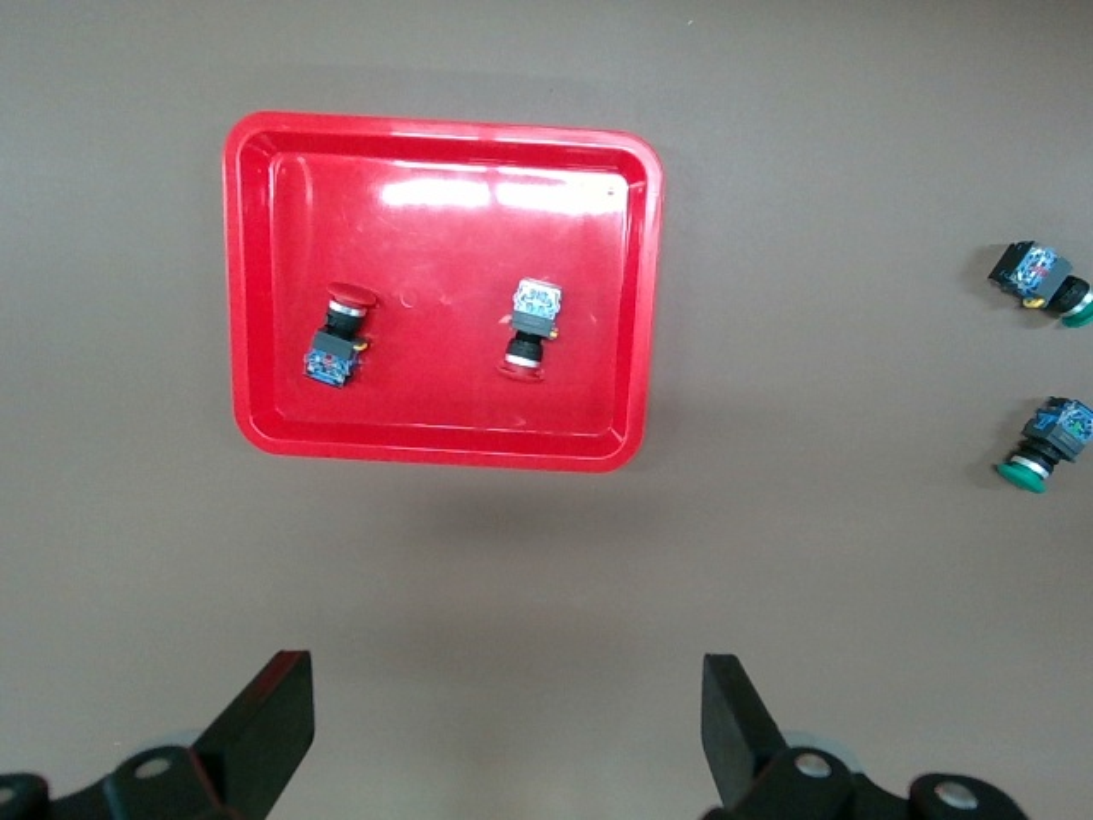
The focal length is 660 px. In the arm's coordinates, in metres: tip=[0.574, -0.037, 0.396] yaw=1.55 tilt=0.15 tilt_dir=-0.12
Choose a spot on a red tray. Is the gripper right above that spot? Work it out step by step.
Red tray: pixel (434, 214)
Going straight down, the gripper lands at: (545, 379)
Error right in the picture ≈ -0.085 m
Error up in the picture ≈ 0.135 m
Picture right, in the arm's axes = (cos(yaw), sin(yaw)) = (cos(1.55), sin(1.55)) = (0.021, 1.000)
Picture up, in the arm's axes = (-sin(yaw), cos(yaw)) = (-1.000, 0.021)
Move = error right · picture right + error up · picture up = -0.085 · (0.021, 1.000) + 0.135 · (-1.000, 0.021) = (-0.137, -0.082) m
Goal = tip + move = (0.574, -0.037) + (-0.137, -0.082) = (0.437, -0.119) m
Distance to move = √((-0.137)² + (-0.082)²) = 0.160 m
Lined up (within 0.02 m)? 0.160 ≥ 0.02, so no
